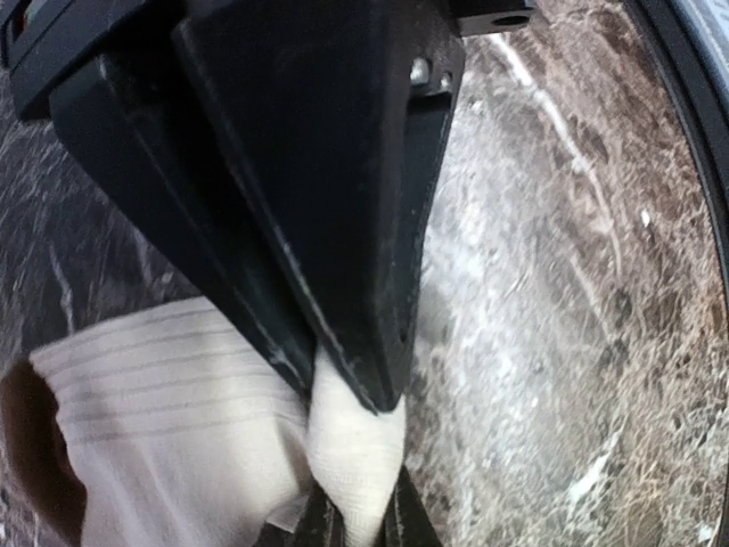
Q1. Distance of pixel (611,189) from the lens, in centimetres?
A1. That's 11.0 cm.

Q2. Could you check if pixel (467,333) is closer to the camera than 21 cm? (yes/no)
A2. yes

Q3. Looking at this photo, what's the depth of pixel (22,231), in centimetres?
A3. 10.1 cm.

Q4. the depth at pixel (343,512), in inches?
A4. About 2.8 in from the camera.

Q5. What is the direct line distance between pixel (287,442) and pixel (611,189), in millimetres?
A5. It's about 127 mm.

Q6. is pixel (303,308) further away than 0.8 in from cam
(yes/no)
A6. yes

